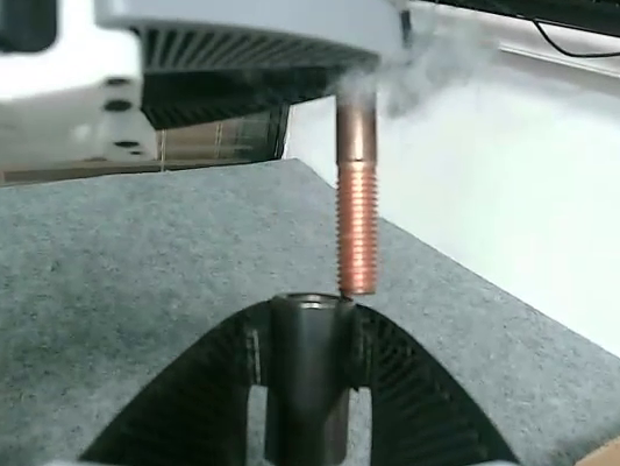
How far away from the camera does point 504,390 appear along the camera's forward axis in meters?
0.406

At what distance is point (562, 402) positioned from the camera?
0.404 metres

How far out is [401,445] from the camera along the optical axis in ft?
0.290

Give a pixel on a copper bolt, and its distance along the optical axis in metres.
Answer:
(357, 217), 0.126 metres

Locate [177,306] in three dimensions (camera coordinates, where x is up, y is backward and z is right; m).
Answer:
(-0.061, -0.443, -0.109)

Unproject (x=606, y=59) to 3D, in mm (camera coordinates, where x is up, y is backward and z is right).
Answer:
(149, -435, 255)

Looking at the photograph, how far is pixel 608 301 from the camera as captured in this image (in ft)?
1.562

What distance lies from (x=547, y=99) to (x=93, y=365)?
45.0 cm

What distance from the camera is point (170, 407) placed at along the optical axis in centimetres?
9.0

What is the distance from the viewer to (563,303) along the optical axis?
1.679 feet

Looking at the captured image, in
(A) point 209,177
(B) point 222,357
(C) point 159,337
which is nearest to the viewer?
(B) point 222,357

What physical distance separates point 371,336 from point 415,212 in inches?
21.45

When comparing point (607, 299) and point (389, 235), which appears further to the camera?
point (389, 235)

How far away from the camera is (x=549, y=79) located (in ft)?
1.596

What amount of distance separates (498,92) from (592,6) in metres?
0.119

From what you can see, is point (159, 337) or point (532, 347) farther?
point (532, 347)

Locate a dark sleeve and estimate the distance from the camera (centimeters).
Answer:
(308,385), 11.4 centimeters

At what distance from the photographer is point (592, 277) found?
0.484 metres

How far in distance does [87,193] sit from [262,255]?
0.222m
